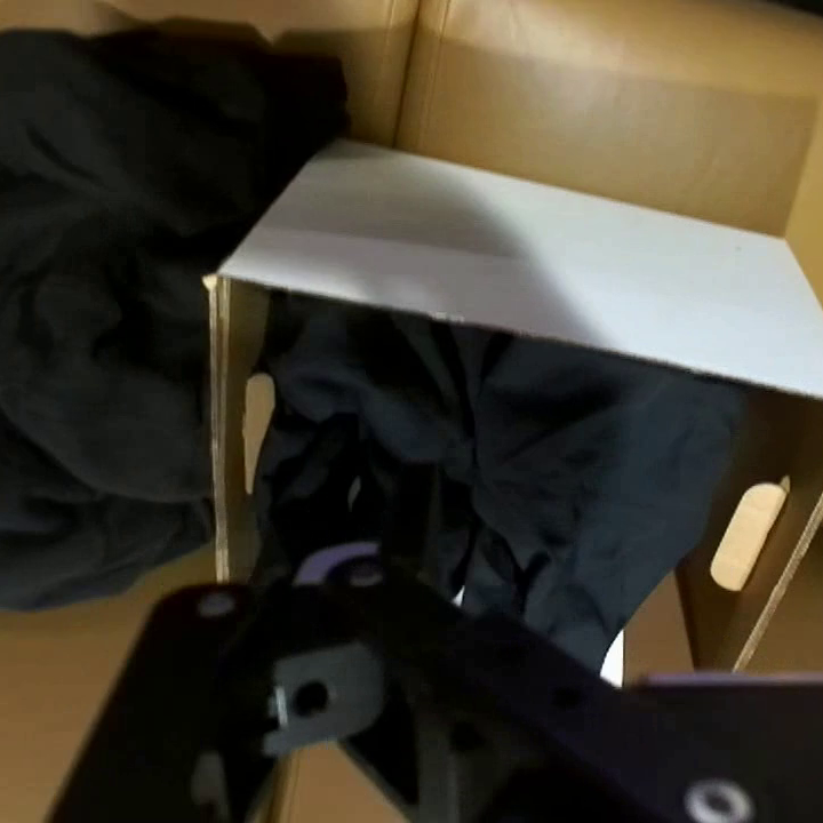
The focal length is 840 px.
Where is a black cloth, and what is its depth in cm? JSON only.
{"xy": [574, 438], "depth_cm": 53.1}
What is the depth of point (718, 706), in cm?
9.3
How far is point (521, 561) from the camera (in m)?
0.556
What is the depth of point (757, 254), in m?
0.694
